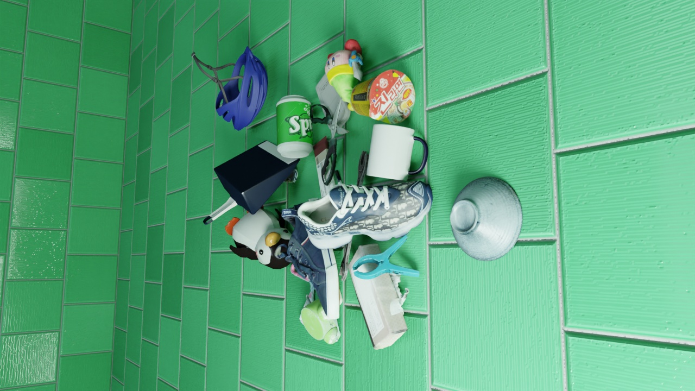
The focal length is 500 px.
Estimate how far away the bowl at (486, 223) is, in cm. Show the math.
Opposite edges: (486, 176), (486, 260)
True size across the view ≈ 13.2 cm
Apparent size = 260 − 176 = 84 px
Depth = focal length × true size ÷ apparent size = 500 × 13.2 ÷ 84 = 78.6 cm
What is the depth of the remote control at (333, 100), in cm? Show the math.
Opposite edges: (318, 82), (347, 132)
True size across the view ≈ 13.4 cm
Apparent size = √((347 − 318)² + (132 − 82)²) = 58 px
Depth = focal length × true size ÷ apparent size = 500 × 13.4 ÷ 58 = 115.5 cm
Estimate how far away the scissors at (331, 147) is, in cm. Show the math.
Opposite edges: (340, 98), (326, 186)
True size across the view ≈ 20.5 cm
Apparent size = √((340 − 326)² + (186 − 98)²) = 89 px
Depth = focal length × true size ÷ apparent size = 500 × 20.5 ÷ 89 = 115.2 cm
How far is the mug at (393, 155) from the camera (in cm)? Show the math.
Opposite edges: (369, 152), (428, 152)
True size across the view ≈ 11.2 cm
Apparent size = 428 − 369 = 59 px
Depth = focal length × true size ÷ apparent size = 500 × 11.2 ÷ 59 = 94.9 cm
